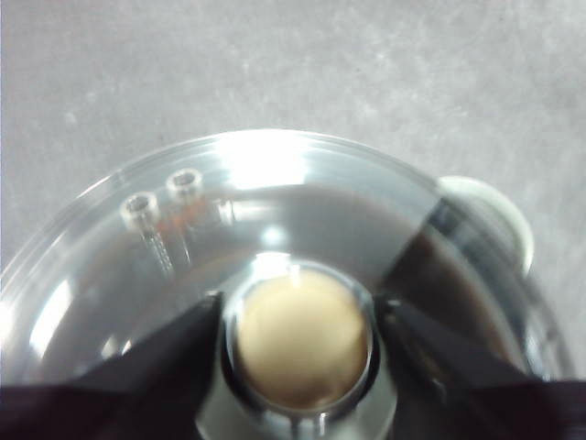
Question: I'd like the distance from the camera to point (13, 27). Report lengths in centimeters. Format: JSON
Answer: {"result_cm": 46.0}

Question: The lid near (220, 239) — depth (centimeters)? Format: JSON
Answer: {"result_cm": 20.7}

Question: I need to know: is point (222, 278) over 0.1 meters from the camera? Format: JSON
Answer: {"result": true}

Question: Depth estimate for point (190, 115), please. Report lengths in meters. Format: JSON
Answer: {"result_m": 0.409}

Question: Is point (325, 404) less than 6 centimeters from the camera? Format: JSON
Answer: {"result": false}

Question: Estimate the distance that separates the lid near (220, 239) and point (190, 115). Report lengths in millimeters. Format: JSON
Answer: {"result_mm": 242}

